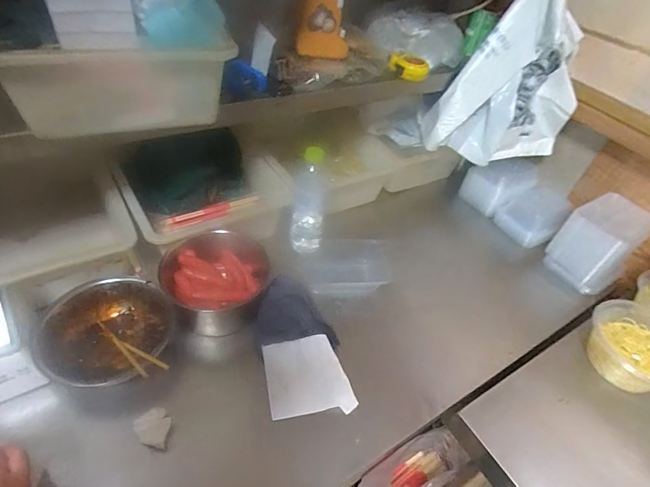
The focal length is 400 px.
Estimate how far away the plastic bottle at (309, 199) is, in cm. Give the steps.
Opposite edges: (315, 145), (303, 252)
Real size ≈ 20.9 cm
Size in the image = √((315 - 303)² + (252 - 145)²) = 108 px
Distance from the camera = focal length · real size / size in the image = 400 · 20.9 / 108 = 77.4 cm
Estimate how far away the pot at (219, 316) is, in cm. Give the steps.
Opposite edges: (157, 277), (270, 277)
Real size ≈ 19.2 cm
Size in the image = 270 - 157 = 113 px
Distance from the camera = focal length · real size / size in the image = 400 · 19.2 / 113 = 68.0 cm
